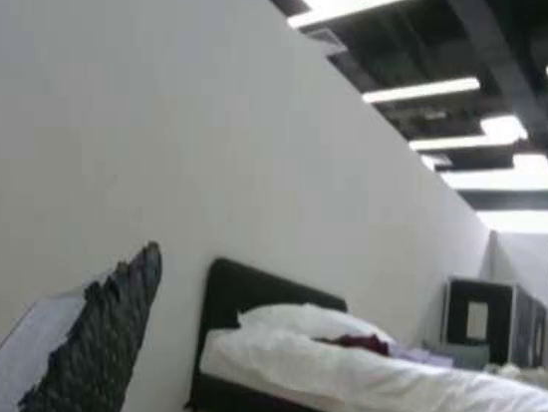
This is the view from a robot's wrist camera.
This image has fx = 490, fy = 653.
<question>Depth estimate for the surface at <301, 397>, please. (in centimetres) Digits only.</question>
<answer>216</answer>
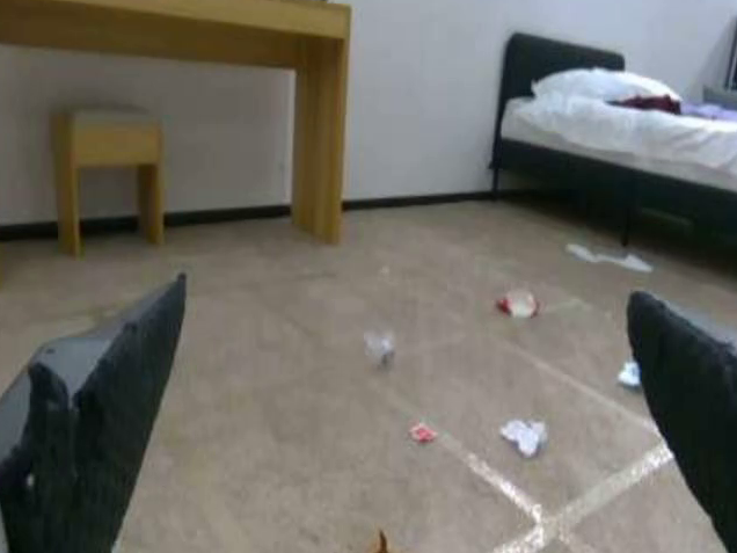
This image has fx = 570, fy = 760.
<question>Depth estimate for the surface at <495, 278>, please. (in centimetres) Digits only.</question>
<answer>237</answer>
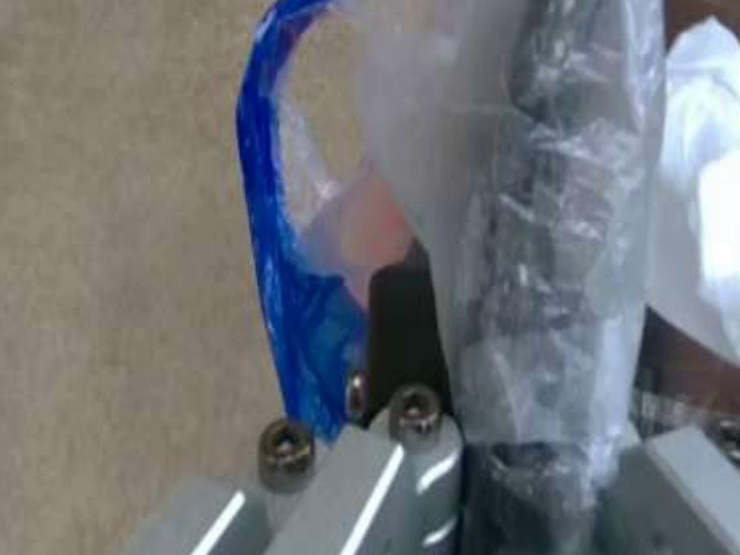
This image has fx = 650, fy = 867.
<question>Depth estimate for the surface at <78, 108>, please. (in centimetres) Digits only.</question>
<answer>40</answer>
